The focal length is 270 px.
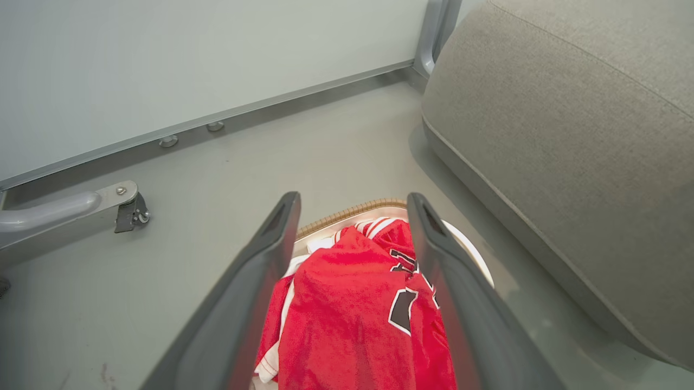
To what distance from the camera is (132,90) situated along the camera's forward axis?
0.437m

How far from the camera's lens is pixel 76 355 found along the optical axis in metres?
0.353

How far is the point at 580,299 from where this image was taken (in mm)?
387

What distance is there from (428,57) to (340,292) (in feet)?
2.240

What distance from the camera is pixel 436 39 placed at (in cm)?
71.1

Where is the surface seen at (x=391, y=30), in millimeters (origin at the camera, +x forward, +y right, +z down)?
(628, 104, -376)

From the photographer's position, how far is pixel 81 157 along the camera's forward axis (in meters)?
0.468

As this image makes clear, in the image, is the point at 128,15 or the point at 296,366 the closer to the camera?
the point at 296,366

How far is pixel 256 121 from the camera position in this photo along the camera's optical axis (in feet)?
2.156

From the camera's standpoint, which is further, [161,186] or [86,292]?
[161,186]

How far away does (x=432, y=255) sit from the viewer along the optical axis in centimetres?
8.1

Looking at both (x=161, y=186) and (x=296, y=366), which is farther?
(x=161, y=186)

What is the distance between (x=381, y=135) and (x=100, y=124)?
22.28 inches

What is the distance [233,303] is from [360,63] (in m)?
0.683

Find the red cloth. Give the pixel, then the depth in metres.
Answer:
[347,303], 0.270 metres

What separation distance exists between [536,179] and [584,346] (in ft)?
0.990

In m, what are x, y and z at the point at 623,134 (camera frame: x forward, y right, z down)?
(0.267, 0.295, -0.055)

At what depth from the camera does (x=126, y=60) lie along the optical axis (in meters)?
0.402
